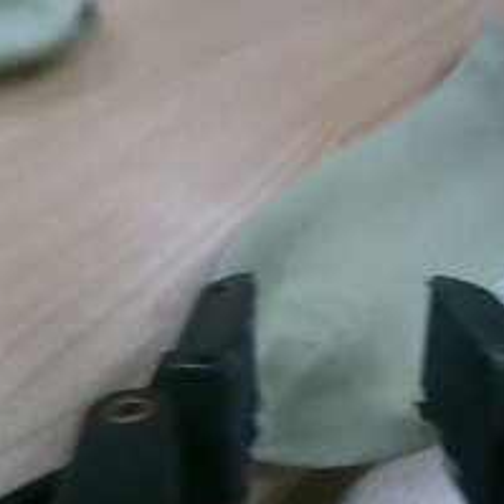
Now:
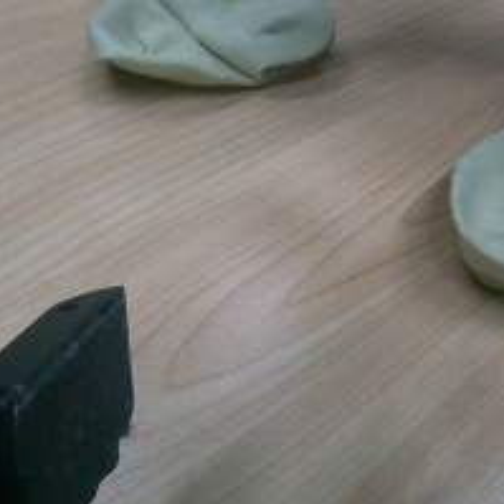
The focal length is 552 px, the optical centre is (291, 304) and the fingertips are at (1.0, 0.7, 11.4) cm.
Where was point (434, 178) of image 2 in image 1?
[214, 233]
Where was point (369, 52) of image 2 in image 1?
[152, 30]
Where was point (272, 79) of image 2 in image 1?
out of view
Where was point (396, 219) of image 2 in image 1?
[145, 309]
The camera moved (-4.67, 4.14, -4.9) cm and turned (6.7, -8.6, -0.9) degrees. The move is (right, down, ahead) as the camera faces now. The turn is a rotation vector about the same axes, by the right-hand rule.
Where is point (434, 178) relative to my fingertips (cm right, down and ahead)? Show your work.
In image 1: (214, 233)
Lens distortion: small
With the camera's turn undone = (214, 233) rotated by (-6.7, 8.6, 0.9) degrees = (298, 298)
Shift in x = 298 - 434 = -136 px
Pixels from centre = 298 - 291 = 7 px
Depth = (focal length · move right - pixels from centre · move ahead) / shift = (552 · (-4.67) - 7 · (-4.9)) / (-136) = (-2577.84 - (-34.3)) / (-136) = -2543.54 / (-136) = 18.7 cm
Right of the camera = (x - centre x) · depth / focal length = (434 - 291) · 18.7 / 552 = 4.8 cm
Down from the camera = (y - centre y) · depth / focal length = (178 - 304) · 18.7 / 552 = -4.3 cm
Offset = (right, down, depth) - fingertips = (4.8, -4.3, 18.7) - (1.0, 0.7, 11.4) = (3.8, -5.0, 7.3) cm
Between the fingers? no
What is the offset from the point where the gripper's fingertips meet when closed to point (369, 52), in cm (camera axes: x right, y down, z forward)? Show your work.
In image 1: (152, 30)
Lens distortion: small
With the camera's turn undone = (152, 30) rotated by (-6.7, 8.6, 0.9) degrees = (246, 111)
Shift in x = 246 - 369 = -123 px
Pixels from centre = 246 - 291 = -45 px
Depth = (focal length · move right - pixels from centre · move ahead) / shift = (552 · (-4.67) - (-45) · (-4.9)) / (-123) = (-2577.84 - 220.5) / (-123) = -2798.34 / (-123) = 22.8 cm
Right of the camera = (x - centre x) · depth / focal length = (369 - 291) · 22.8 / 552 = 3.2 cm
Down from the camera = (y - centre y) · depth / focal length = (52 - 304) · 22.8 / 552 = -10.4 cm
Offset = (right, down, depth) - fingertips = (3.2, -10.4, 22.8) - (1.0, 0.7, 11.4) = (2.2, -11.1, 11.4) cm
Between the fingers? no
